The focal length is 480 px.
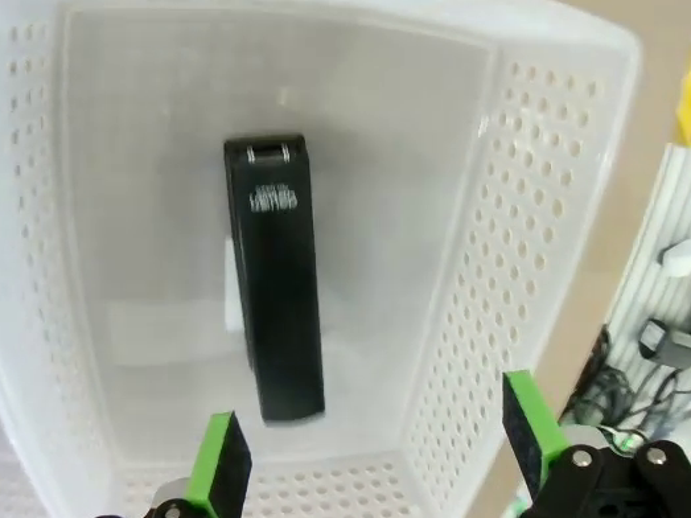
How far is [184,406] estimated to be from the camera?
0.247 meters

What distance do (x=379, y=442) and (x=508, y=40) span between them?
9.79 inches

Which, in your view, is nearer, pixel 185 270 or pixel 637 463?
pixel 637 463

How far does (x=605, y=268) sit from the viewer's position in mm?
284

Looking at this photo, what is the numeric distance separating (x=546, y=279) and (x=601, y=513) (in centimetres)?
10.9

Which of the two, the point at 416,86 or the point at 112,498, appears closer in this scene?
the point at 416,86

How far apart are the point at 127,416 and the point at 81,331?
0.064 metres

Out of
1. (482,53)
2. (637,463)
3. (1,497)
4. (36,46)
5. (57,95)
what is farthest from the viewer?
(1,497)

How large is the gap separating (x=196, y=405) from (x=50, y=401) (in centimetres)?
9.0

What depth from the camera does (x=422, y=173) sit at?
0.217 metres

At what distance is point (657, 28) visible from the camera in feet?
0.679

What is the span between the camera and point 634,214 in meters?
0.268

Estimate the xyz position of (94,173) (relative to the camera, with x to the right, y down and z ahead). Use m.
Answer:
(-0.105, -0.036, 0.179)

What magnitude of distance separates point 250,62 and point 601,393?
1.888 ft

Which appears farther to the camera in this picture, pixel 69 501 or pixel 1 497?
pixel 1 497

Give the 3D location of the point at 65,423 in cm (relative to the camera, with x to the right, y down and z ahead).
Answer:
(-13.0, 7.5, 18.7)

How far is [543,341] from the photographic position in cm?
18.6

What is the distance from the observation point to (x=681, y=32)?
0.210 meters

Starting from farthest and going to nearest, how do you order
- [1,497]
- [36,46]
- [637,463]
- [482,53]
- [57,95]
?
[1,497] > [482,53] > [57,95] > [36,46] > [637,463]

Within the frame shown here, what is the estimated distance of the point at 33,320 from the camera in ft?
0.527

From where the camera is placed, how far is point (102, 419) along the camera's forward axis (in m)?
0.236

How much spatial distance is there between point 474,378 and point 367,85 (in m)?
0.148

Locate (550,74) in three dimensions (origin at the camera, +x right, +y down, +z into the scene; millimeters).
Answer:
(80, -73, 167)
